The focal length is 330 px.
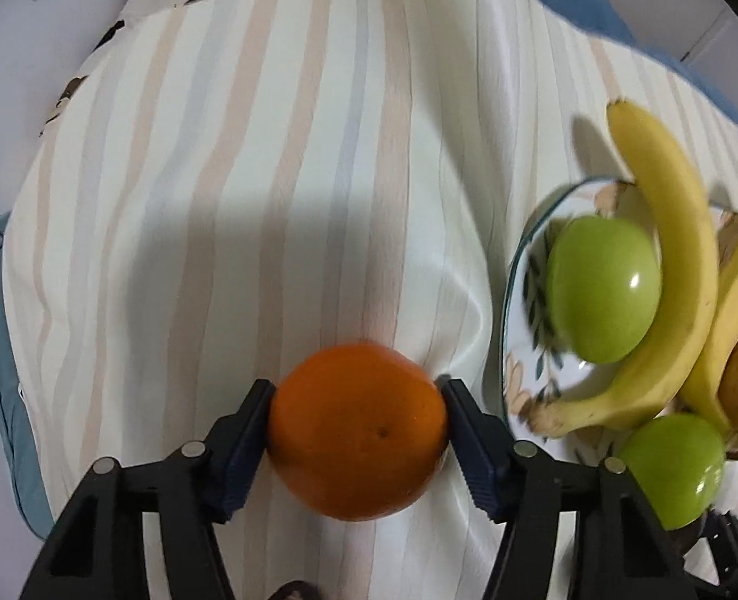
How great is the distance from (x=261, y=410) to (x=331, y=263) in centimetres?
5.6

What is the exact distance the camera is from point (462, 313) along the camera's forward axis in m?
0.116

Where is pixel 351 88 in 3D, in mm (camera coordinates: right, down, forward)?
(-7, -100, 131)

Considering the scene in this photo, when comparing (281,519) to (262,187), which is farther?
(262,187)

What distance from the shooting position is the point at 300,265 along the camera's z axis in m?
0.115

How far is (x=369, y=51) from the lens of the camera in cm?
12.5

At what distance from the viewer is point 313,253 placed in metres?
0.115

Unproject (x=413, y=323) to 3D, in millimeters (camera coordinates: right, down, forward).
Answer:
(16, 8, 114)

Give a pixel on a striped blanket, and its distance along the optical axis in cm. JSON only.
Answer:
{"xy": [269, 192], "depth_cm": 11.9}

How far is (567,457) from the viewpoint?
112mm

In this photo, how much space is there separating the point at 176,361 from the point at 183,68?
15.8cm

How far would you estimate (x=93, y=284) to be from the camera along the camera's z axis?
0.124 m

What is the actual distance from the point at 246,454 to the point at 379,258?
78mm

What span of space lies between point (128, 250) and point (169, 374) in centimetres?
6.4

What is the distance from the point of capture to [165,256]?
0.119 metres

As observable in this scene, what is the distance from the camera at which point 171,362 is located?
0.113 metres

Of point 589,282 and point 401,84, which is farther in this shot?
point 401,84

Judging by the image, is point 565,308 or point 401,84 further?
point 401,84

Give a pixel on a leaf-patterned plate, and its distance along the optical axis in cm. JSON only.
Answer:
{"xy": [519, 342], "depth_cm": 11.6}
